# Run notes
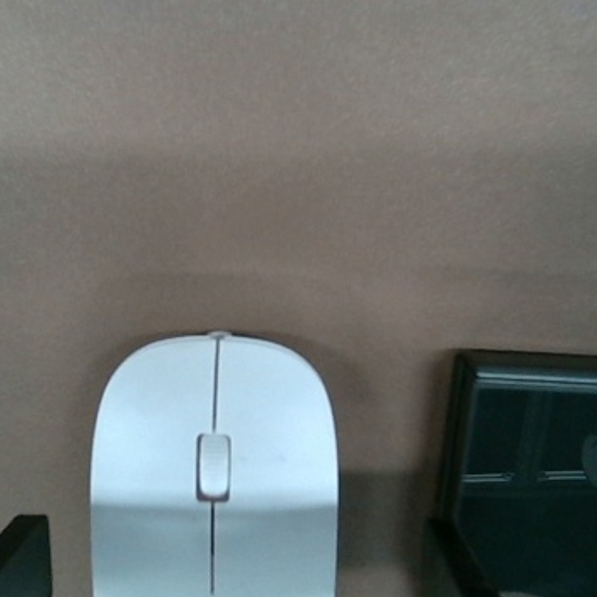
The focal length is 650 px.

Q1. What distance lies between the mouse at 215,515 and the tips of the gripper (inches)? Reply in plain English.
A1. From the fingertips, the distance to the mouse at 215,515 comes to 1.2 inches.

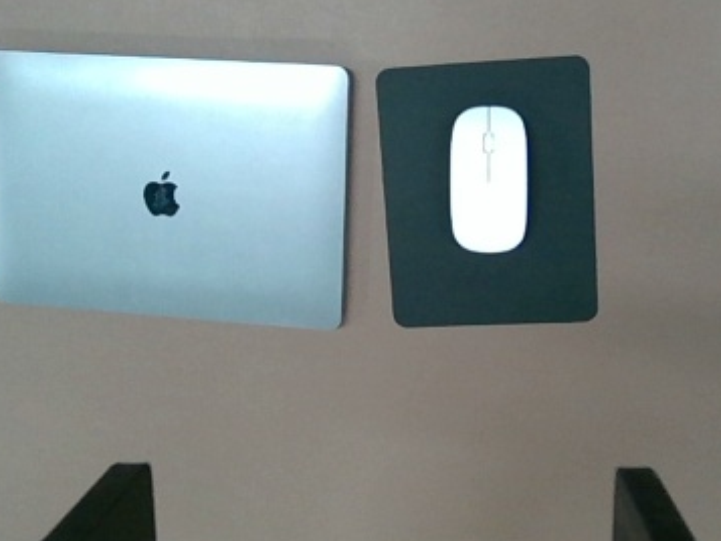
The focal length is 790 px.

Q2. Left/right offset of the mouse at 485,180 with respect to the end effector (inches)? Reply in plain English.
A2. The lateral offset of the mouse at 485,180 from the gripper fingertips is 2.0 inches to the right.

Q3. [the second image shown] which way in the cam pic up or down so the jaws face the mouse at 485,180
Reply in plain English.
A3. To face the mouse at 485,180 head-on, the arm should shift in its camera frame up.

